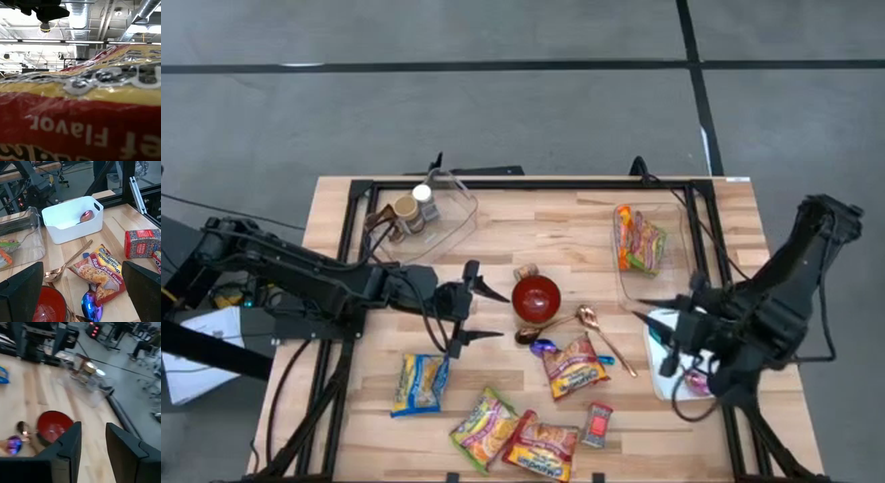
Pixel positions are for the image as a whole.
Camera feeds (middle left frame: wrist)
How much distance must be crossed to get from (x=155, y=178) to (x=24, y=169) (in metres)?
2.962

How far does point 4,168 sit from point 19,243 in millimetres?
1877

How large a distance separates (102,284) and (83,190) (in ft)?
10.124

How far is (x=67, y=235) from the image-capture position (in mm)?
471

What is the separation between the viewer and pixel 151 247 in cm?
36.5

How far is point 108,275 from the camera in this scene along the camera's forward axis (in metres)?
0.303

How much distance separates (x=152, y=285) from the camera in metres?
0.075

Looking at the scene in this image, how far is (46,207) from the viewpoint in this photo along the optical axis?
53.6cm

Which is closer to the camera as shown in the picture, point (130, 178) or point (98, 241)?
point (98, 241)

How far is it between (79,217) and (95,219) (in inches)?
5.32

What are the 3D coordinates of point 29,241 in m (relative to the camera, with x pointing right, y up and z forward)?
(-0.187, -0.001, 0.523)

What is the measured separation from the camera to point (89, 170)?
13.988ft

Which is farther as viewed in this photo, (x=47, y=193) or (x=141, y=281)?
(x=47, y=193)

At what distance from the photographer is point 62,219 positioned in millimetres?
573

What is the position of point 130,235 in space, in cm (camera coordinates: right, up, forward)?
(12.3, 1.4, 36.8)

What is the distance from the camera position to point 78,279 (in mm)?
367
